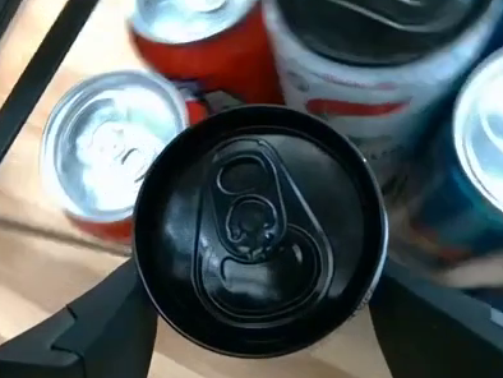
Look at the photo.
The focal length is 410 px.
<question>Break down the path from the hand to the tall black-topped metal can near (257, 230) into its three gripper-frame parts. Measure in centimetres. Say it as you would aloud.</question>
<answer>left by one centimetre, up by two centimetres, back by one centimetre</answer>
